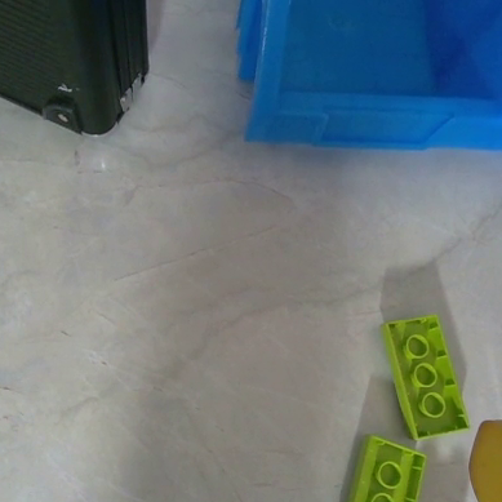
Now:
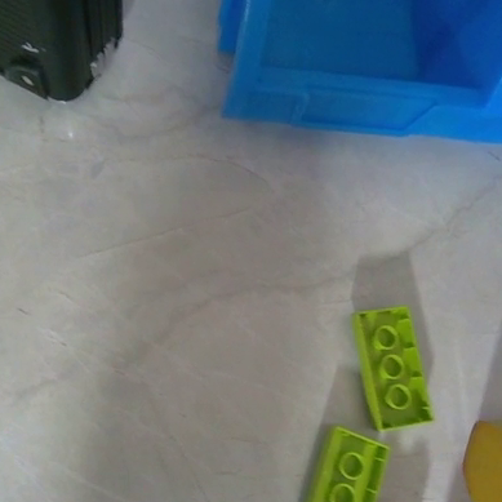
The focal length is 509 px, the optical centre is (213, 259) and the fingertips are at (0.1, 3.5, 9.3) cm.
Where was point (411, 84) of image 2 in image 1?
[427, 99]
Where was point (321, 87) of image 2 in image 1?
[340, 107]
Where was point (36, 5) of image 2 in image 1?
[70, 49]
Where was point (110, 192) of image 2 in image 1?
[142, 218]
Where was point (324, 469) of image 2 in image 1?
[362, 478]
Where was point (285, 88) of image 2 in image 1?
[305, 110]
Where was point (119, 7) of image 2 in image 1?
[144, 43]
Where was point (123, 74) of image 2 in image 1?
[150, 106]
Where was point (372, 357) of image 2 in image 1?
[404, 366]
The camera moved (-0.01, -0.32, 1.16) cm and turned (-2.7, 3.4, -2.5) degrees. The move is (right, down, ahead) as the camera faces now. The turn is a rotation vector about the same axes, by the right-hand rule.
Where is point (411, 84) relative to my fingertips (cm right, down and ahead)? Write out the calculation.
Same point in image 1: (427, 99)
Lens distortion: small, but the shift is too small to rely on once the turn is undone
Depth ≈ 27.1 cm
Right of the camera = (x - centre x) · depth / focal length = (411 - 213) · 27.1 / 509 = 10.5 cm
Down from the camera = (y - centre y) · depth / focal length = (84 - 259) · 27.1 / 509 = -9.3 cm
From the fingertips = (right, down, depth) - fingertips = (10.5, -9.3, 27.1) - (0.1, 3.5, 9.3) = (10.4, -12.8, 17.8) cm
Between the fingers? no
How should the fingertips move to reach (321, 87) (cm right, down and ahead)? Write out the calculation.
Same point in image 1: (340, 107)
Lens distortion: small
With the camera's turn undone = (340, 107) rotated by (2.7, -3.4, 2.5) degrees = (317, 88)
Disparity in x = 317 - 321 = -4 px, too small to triangulate
Depth ≈ 26.1 cm
Right of the camera = (x - centre x) · depth / focal length = (321 - 213) · 26.1 / 509 = 5.5 cm
Down from the camera = (y - centre y) · depth / focal length = (87 - 259) · 26.1 / 509 = -8.8 cm
From the fingertips = (right, down, depth) - fingertips = (5.5, -8.8, 26.1) - (0.1, 3.5, 9.3) = (5.4, -12.3, 16.8) cm
Between the fingers? no
